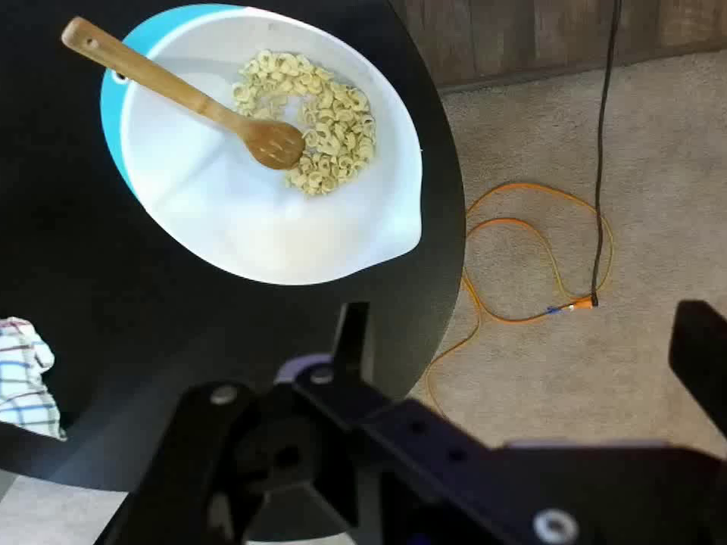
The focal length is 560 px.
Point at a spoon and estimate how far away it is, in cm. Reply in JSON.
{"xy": [185, 94], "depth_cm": 53.0}
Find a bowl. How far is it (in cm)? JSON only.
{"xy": [275, 235], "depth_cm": 66.1}
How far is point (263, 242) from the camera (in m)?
0.648
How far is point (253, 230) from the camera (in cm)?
65.3
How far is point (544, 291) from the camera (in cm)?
175.0
